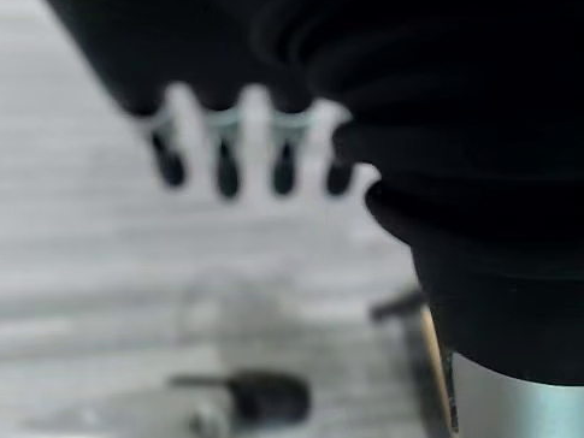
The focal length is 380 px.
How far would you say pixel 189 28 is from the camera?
0.096m

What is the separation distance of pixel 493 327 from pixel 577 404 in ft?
0.104

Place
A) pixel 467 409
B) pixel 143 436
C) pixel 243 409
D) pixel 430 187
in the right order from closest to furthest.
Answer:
pixel 430 187 → pixel 467 409 → pixel 143 436 → pixel 243 409

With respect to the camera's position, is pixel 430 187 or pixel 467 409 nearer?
pixel 430 187

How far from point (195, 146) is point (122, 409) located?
1.350 ft

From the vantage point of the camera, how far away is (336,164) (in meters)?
0.193

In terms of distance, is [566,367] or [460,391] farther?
[460,391]

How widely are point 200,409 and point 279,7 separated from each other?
0.219m

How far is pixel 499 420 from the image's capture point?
0.104m

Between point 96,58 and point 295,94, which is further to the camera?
point 295,94

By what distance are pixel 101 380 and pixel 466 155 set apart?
18.60 inches

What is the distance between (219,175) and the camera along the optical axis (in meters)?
0.180

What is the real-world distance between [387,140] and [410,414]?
49.2 centimetres

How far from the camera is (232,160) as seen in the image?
172mm

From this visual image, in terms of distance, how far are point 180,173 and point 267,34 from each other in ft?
0.344

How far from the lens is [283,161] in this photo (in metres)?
0.180

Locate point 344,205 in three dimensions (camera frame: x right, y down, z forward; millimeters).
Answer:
(79, -20, 574)

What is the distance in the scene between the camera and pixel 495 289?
0.088 metres

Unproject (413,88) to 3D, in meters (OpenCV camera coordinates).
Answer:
(0.024, -0.025, 0.079)

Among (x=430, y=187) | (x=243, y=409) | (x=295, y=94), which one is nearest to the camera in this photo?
(x=430, y=187)

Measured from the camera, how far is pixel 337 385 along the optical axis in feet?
1.544

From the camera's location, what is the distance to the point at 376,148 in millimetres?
88

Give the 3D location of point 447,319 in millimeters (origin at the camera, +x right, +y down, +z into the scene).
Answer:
(42, 27, 102)
